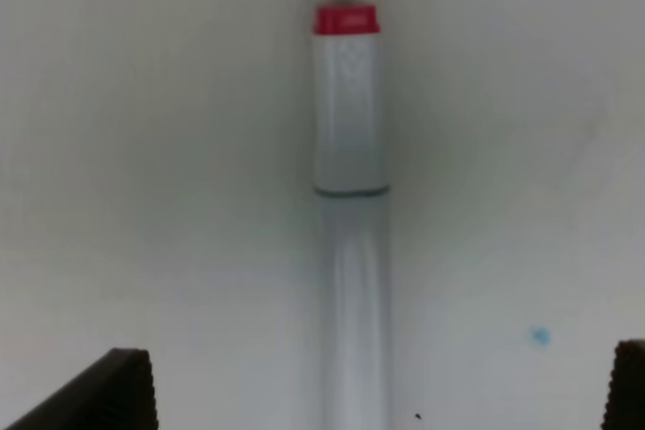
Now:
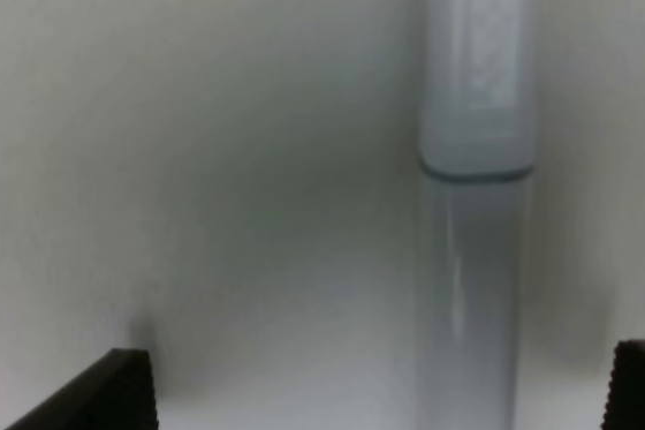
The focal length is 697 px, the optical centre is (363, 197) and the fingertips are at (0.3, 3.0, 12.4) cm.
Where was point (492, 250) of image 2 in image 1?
[365, 247]
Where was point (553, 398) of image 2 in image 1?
[425, 371]
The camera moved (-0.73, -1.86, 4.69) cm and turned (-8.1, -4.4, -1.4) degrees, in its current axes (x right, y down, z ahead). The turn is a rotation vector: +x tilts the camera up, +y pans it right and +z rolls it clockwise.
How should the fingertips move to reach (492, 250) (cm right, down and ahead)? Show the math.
Same point in image 1: (365, 247)
Lens distortion: small
With the camera's turn undone = (365, 247) rotated by (8.1, 4.4, 1.4) degrees = (419, 149)
Disparity in y = 149 − 250 = -101 px
Pixels from centre = 149 − 197 = -48 px
Depth = (focal length × move down − pixels from centre × move ahead) / disparity = (697 × (-1.86) − (-48) × 4.69) / (-101) = (-1296.42 − (-225.12)) / (-101) = -1071.3 / (-101) = 10.6 cm
Right of the camera = (x − centre x) × depth / focal length = (492 − 363) × 10.6 / 697 = 2.0 cm
Down from the camera = (y − centre y) × depth / focal length = (250 − 197) × 10.6 / 697 = 0.8 cm
Offset = (right, down, depth) − fingertips = (2.0, 0.8, 10.6) − (0.3, 3.0, 12.4) = (1.7, -2.2, -1.8) cm
Between the fingers? no
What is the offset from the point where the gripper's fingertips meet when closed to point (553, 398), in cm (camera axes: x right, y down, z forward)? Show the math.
Same point in image 1: (425, 371)
Lens distortion: small
With the camera's turn undone = (425, 371) rotated by (8.1, 4.4, 1.4) degrees = (474, 272)
Disparity in y = 272 − 398 = -126 px
Pixels from centre = 272 − 197 = 75 px
Depth = (focal length × move down − pixels from centre × move ahead) / disparity = (697 × (-1.86) − 75 × 4.69) / (-126) = (-1296.42 − 351.75) / (-126) = -1648.17 / (-126) = 13.1 cm
Right of the camera = (x − centre x) × depth / focal length = (553 − 363) × 13.1 / 697 = 3.6 cm
Down from the camera = (y − centre y) × depth / focal length = (398 − 197) × 13.1 / 697 = 3.8 cm
Offset = (right, down, depth) − fingertips = (3.6, 3.8, 13.1) − (0.3, 3.0, 12.4) = (3.3, 0.8, 0.7) cm
Between the fingers? maybe
